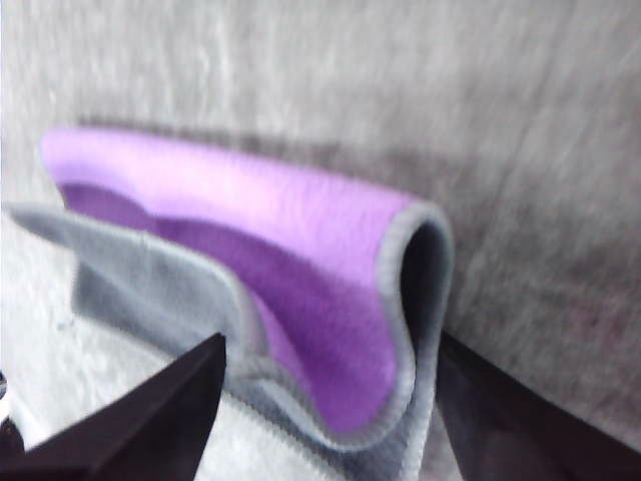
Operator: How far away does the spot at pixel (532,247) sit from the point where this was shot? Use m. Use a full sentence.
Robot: Seen from the camera, the spot at pixel (532,247) lies at a depth of 0.103 metres.
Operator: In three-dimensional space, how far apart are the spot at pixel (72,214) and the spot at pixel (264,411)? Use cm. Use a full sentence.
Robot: Measured point to point, the spot at pixel (72,214) and the spot at pixel (264,411) are 13.3 centimetres apart.
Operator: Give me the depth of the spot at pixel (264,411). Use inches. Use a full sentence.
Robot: Relative to the camera, the spot at pixel (264,411) sits at a depth of 6.5 inches.
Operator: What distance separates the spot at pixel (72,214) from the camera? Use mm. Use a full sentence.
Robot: The distance between the lens and the spot at pixel (72,214) is 216 millimetres.
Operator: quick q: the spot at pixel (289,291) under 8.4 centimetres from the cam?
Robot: Nope.
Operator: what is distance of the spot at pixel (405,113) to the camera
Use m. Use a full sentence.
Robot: Looking through the camera, the spot at pixel (405,113) is about 0.120 metres away.
